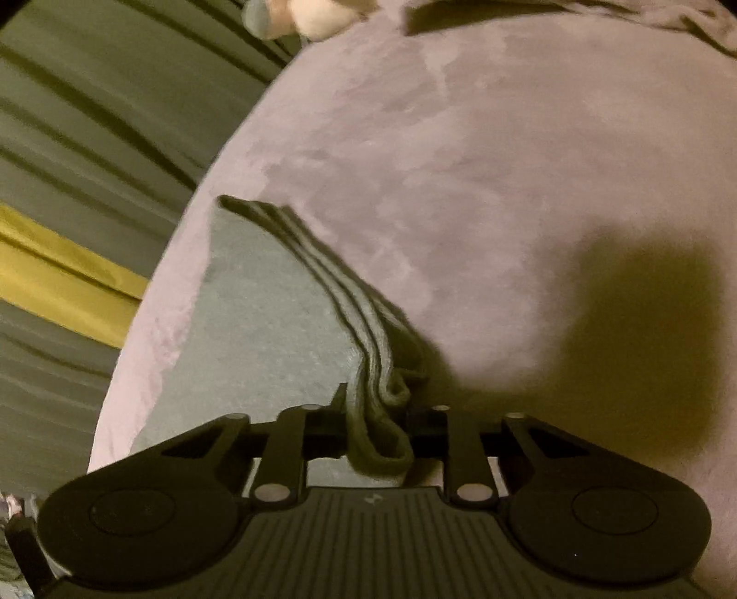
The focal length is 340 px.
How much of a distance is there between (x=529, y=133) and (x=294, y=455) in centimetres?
18.8

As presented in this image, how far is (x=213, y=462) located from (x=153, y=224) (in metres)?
1.244

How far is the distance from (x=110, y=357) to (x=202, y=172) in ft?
2.734

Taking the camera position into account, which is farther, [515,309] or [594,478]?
[515,309]

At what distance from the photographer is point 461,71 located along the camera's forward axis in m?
0.201

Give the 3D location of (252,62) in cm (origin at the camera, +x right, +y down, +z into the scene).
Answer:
(-41.5, -85.9, 88.3)

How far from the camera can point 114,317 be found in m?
1.042

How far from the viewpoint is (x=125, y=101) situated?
0.718 m

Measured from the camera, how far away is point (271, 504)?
0.054 meters

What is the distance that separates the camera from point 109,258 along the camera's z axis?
948 mm

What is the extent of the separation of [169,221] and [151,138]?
0.311 meters

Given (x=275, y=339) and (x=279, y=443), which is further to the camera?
(x=275, y=339)

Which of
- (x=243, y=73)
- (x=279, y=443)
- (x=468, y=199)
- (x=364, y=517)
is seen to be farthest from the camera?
(x=243, y=73)

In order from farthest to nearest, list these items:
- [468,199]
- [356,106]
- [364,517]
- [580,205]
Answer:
1. [356,106]
2. [468,199]
3. [580,205]
4. [364,517]

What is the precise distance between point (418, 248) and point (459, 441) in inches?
4.93

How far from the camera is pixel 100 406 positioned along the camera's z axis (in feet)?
3.687

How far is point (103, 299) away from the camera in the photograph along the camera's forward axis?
3.241 feet

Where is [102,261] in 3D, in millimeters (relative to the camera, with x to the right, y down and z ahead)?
(-976, -191, 935)

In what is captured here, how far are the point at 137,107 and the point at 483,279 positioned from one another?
1.202 m

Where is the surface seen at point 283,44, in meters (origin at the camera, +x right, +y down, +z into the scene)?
(-0.315, -0.944, 0.891)

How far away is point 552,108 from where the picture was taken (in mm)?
152

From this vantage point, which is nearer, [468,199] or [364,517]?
[364,517]

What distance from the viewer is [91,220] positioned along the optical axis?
2.774 feet
